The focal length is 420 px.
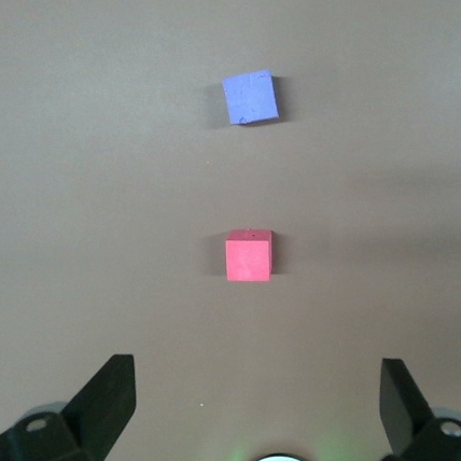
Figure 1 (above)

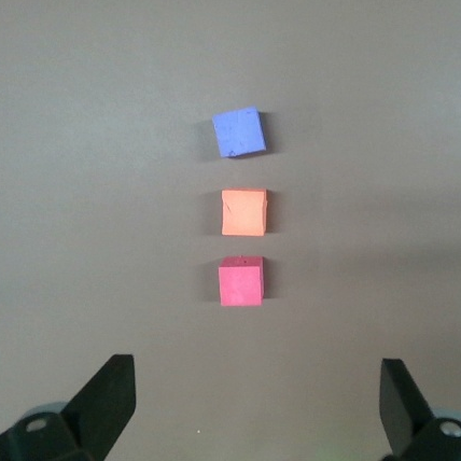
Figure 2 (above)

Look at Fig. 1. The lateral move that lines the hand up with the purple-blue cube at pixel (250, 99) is 3.4 cm to the left.
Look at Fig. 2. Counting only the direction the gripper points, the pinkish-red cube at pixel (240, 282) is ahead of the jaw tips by 44.0 cm.
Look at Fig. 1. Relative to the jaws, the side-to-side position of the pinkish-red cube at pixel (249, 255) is 3.9 cm to the left.
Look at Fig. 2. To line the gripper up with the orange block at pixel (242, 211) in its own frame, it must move 4.2 cm up.
